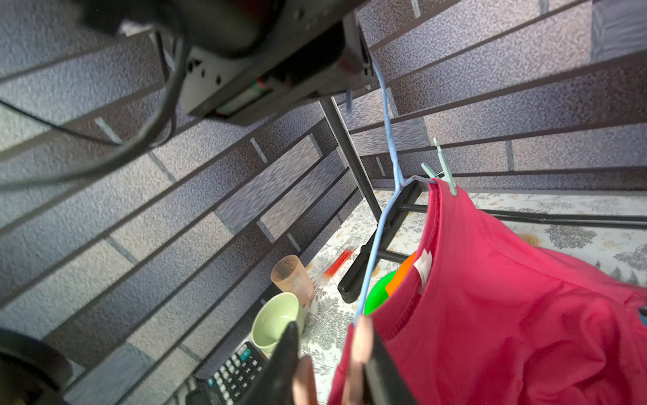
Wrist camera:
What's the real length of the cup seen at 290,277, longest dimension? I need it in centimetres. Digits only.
11.5
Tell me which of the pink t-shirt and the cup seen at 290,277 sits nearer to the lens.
pink t-shirt
